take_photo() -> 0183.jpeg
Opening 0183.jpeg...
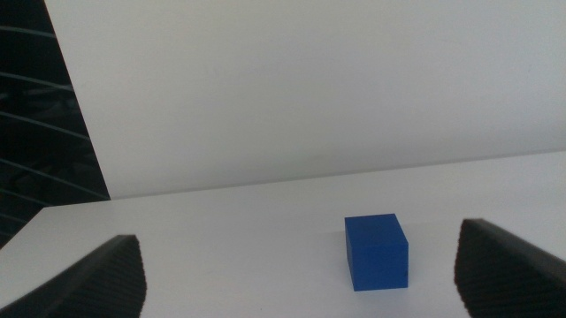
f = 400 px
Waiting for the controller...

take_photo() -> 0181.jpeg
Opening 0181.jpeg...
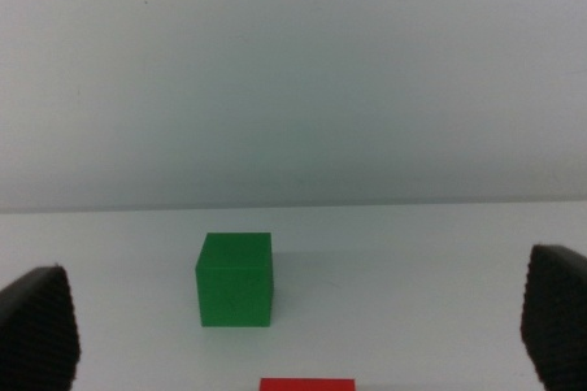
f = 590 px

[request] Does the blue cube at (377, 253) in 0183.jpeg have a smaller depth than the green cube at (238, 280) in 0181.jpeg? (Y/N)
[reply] Y
